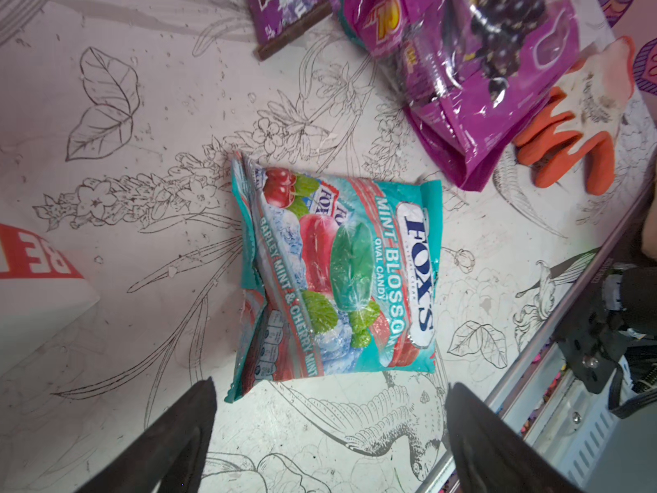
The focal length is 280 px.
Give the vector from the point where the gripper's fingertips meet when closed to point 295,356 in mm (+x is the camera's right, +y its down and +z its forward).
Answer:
(-19, 6, 52)

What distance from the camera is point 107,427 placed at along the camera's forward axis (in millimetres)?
151

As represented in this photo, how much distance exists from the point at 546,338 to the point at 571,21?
0.815 feet

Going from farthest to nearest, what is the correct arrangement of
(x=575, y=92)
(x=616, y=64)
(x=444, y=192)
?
(x=616, y=64) > (x=575, y=92) > (x=444, y=192)

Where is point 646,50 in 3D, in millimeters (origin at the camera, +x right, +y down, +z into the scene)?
(458, -263, 387)

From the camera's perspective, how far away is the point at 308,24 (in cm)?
18.6

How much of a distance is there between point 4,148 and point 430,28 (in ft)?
0.84

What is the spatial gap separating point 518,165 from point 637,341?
0.796ft

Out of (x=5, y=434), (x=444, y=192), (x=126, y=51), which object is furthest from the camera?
(x=444, y=192)

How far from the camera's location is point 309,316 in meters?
0.15

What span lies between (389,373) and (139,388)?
0.16 m

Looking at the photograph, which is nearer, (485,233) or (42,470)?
(42,470)

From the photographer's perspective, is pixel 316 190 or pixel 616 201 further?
pixel 616 201

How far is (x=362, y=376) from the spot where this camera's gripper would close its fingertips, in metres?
0.12

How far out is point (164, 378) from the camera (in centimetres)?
16.1

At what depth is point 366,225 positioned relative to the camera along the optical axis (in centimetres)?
18.0

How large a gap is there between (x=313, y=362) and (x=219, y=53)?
19.9cm

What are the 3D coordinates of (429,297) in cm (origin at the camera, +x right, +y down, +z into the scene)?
(7.1, 3.4, 19.5)

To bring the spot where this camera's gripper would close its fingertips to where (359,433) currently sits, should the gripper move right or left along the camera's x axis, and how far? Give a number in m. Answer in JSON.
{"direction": "right", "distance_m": 0.021}

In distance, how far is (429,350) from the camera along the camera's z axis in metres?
0.19

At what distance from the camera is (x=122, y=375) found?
155mm

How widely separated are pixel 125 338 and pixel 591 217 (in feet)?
1.46

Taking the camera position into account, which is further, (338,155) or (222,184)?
(338,155)

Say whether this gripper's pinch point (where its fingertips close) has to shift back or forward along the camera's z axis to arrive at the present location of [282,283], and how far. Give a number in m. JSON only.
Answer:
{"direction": "forward", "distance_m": 0.055}

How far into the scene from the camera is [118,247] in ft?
0.52

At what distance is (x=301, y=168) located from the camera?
0.659 ft

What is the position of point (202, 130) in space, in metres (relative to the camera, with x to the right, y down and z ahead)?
(-0.082, -0.071, 0.180)
